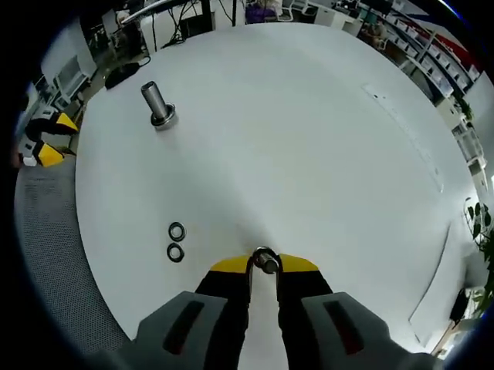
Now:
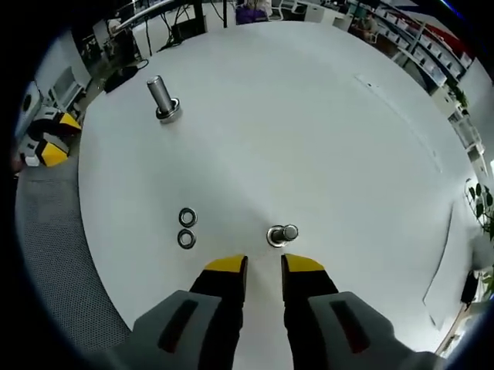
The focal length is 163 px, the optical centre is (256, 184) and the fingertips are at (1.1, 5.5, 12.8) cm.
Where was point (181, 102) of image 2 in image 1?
[176, 108]
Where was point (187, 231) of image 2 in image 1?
[176, 245]
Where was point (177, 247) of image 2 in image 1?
[167, 259]
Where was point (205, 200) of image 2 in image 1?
[200, 206]
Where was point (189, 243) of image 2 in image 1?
[178, 257]
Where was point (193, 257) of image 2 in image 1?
[183, 267]
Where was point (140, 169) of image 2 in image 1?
[134, 175]
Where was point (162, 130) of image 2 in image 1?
[157, 137]
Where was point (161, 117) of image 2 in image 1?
[156, 124]
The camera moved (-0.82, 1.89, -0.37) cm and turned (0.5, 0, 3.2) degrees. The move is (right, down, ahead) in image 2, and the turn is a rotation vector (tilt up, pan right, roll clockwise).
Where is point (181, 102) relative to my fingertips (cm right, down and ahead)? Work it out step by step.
Match in image 1: (176, 108)
Lens distortion: too large to triangulate
Depth by eye ≈ 20.3 cm
Right of the camera ≈ -11.4 cm
Down from the camera ≈ -12.4 cm
From the fingertips = (right, down, depth) − fingertips = (-11.4, -12.4, 20.3) − (1.1, 5.5, 12.8) = (-12.5, -17.9, 7.5) cm
Is that point where the fingertips would close? no
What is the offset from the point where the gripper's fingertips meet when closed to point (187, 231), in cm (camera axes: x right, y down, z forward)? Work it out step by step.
Match in image 1: (176, 245)
Lens distortion: too large to triangulate
Depth by eye ≈ 14.1 cm
Right of the camera ≈ -6.6 cm
Down from the camera ≈ 4.4 cm
From the fingertips = (right, down, depth) − fingertips = (-6.6, 4.4, 14.1) − (1.1, 5.5, 12.8) = (-7.7, -1.1, 1.3) cm
Is that point where the fingertips would close? no
